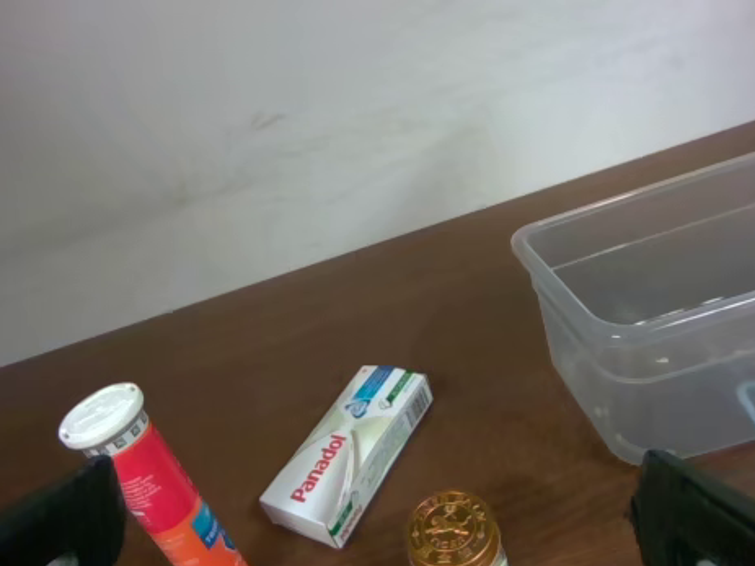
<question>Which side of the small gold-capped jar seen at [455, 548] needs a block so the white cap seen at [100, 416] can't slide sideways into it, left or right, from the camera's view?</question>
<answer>Left</answer>
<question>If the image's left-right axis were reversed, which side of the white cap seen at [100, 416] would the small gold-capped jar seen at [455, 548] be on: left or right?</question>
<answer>Left</answer>
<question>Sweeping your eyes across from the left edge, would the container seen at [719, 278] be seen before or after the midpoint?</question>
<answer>After</answer>
